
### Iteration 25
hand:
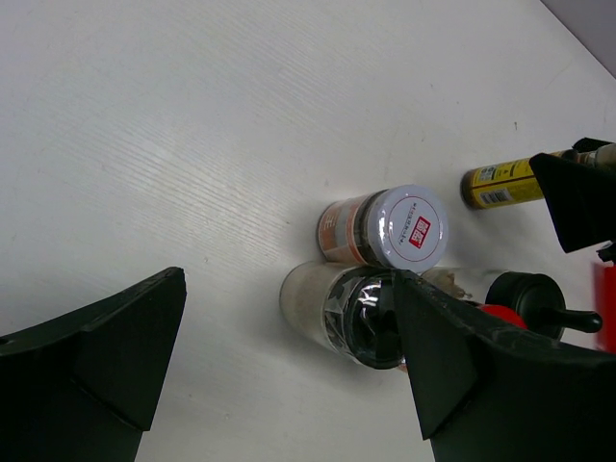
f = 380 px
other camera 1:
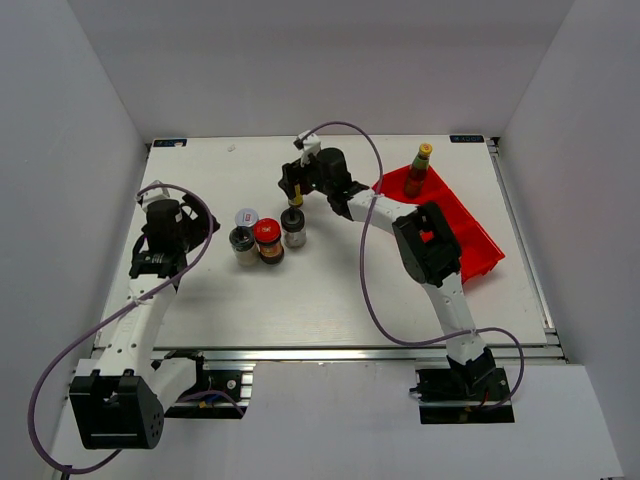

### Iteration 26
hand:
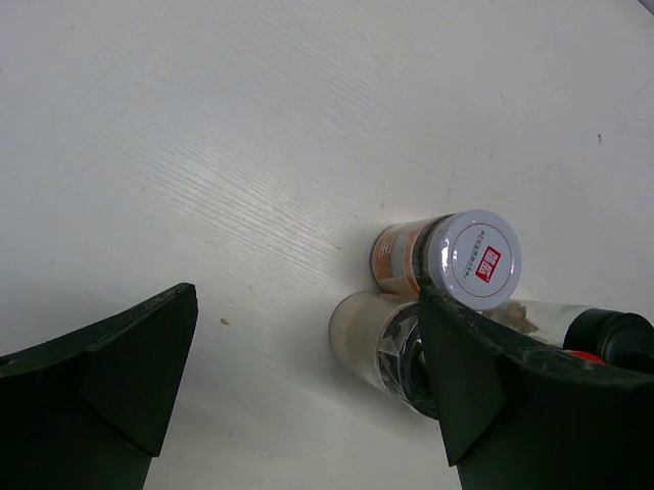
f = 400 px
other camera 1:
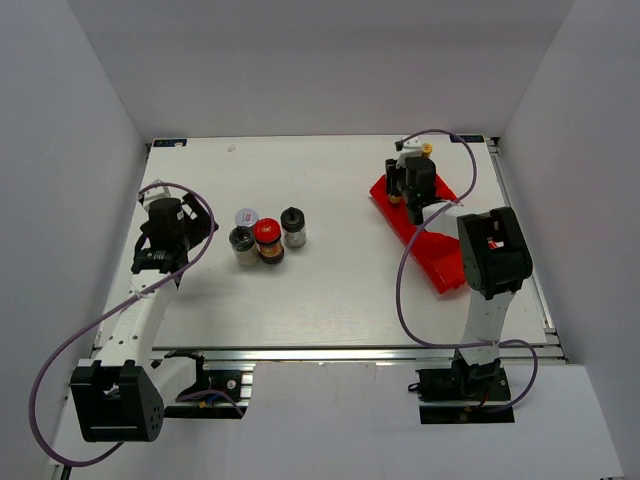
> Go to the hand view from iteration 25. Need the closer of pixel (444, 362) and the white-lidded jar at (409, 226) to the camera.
Pixel (444, 362)
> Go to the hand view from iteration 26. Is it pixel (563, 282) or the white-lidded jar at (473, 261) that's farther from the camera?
Pixel (563, 282)
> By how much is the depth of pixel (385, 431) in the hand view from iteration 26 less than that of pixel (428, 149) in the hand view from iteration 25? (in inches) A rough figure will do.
3 in
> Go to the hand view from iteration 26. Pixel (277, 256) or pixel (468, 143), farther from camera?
Pixel (468, 143)
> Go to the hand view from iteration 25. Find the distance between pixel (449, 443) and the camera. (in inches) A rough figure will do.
4 in
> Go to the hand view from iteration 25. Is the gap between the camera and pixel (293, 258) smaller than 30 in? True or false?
True
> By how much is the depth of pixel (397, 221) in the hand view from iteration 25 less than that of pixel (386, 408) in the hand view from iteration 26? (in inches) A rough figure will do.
3 in
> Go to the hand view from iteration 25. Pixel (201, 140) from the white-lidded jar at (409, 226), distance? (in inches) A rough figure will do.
7 in
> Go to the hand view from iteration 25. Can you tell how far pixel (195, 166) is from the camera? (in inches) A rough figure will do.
12 in
